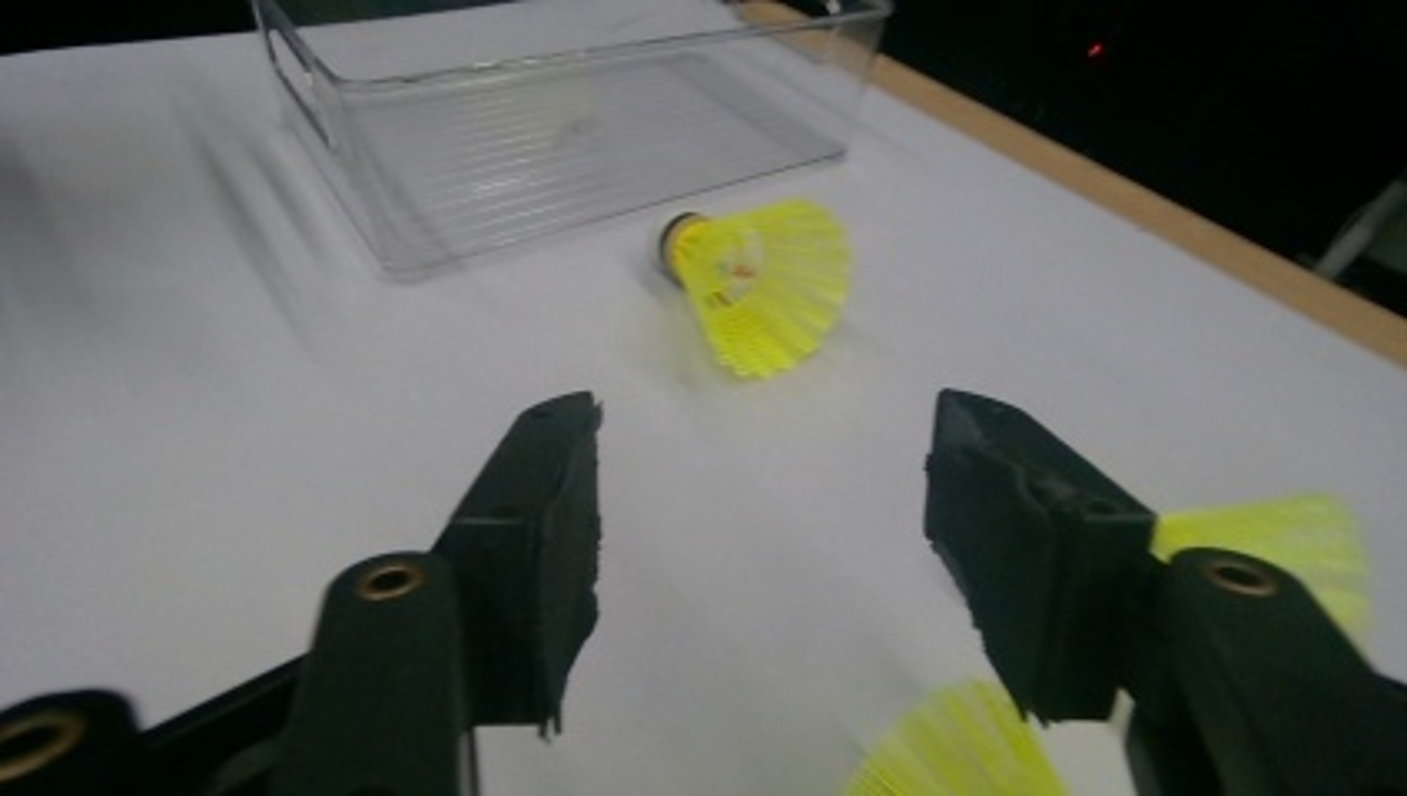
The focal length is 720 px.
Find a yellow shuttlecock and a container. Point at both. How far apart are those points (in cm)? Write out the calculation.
Yellow shuttlecock: at (758, 260), depth ≈ 26.1 cm
Container: at (506, 124), depth ≈ 26.2 cm
Gap in the image plane ≈ 10.4 cm
Depth gap = 26.2 - 26.1 = 0.1 cm
Distance = √(gap in the image plane² + depth gap²) = √(10.4² + 0.1²) = 10.4 cm
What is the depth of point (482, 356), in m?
0.260
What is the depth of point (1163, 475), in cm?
25.9
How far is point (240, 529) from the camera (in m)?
0.201
